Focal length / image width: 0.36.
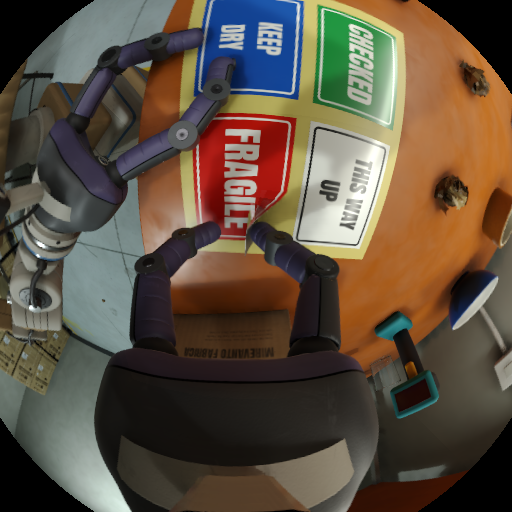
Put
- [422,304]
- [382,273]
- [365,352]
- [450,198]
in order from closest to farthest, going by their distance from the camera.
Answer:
[450,198], [382,273], [422,304], [365,352]

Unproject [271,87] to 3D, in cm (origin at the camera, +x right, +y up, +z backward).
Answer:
(1.0, 10.9, -8.2)

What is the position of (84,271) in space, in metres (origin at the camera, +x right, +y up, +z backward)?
(-1.853, -0.168, -1.346)

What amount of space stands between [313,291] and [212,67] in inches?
5.38

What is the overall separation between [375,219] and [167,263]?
168mm

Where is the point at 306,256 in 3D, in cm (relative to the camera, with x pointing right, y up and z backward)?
(2.8, 0.0, -9.8)

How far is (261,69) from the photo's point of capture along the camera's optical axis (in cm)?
7.4

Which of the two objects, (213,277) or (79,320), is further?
(79,320)

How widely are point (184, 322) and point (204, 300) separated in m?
0.04

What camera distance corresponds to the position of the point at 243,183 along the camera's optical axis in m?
0.12

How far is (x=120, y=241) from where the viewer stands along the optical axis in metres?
1.14

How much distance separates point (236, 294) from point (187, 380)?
0.16m

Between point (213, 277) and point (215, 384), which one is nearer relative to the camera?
point (215, 384)

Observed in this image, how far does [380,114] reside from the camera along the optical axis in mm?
85

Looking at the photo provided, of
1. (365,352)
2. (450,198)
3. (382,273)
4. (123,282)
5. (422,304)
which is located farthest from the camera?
(123,282)

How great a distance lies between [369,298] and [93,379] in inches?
191.55

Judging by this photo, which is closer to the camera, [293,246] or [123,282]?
[293,246]

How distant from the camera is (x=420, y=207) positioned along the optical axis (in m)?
0.13

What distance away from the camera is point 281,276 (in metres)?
0.18

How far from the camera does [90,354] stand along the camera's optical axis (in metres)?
2.52

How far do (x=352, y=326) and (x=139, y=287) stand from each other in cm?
28.9

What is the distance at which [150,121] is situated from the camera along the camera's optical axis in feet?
0.30

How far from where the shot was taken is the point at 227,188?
0.13m
